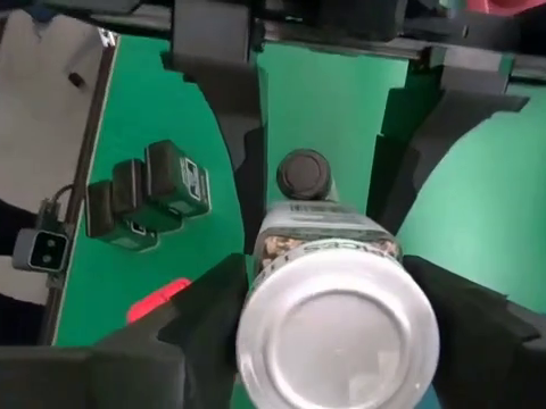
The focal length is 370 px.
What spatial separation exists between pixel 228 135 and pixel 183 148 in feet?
1.170

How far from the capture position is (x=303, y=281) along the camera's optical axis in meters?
0.081

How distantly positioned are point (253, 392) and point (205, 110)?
0.428 meters

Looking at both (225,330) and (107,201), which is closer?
(225,330)

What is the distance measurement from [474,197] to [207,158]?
0.973 ft

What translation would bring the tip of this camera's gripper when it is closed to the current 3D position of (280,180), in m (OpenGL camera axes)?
(-0.009, 0.039, -0.187)

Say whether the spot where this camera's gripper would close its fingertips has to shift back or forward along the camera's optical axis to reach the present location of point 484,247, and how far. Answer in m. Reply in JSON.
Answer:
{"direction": "forward", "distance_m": 0.224}

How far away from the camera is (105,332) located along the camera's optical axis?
41.8 cm

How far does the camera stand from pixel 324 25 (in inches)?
4.14

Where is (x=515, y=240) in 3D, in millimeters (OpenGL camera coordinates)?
(224, -33, -327)

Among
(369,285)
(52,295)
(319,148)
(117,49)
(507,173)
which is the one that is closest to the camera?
(369,285)

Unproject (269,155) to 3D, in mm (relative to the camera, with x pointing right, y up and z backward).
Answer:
(-4, 57, -427)

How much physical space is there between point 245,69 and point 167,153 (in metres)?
0.274

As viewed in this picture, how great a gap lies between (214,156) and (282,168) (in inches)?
6.78

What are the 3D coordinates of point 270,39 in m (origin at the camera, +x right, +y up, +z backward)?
(-0.001, 0.053, -0.118)

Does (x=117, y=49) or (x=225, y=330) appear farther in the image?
(x=117, y=49)

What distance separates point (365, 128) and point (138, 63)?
341 mm

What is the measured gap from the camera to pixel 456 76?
0.109m

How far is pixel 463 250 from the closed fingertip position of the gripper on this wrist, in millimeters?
282

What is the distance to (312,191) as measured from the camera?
0.283 metres

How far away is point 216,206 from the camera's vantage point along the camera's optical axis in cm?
42.5

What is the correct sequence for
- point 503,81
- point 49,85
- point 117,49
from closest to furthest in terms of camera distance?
point 503,81 < point 117,49 < point 49,85

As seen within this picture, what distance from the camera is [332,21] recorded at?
0.337 feet

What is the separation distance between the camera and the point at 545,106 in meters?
0.354

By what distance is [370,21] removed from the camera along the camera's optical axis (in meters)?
0.100

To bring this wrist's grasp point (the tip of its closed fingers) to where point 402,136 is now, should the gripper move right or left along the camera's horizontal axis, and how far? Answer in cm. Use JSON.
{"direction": "right", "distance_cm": 3.1}

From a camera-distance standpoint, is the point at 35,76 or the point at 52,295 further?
the point at 35,76
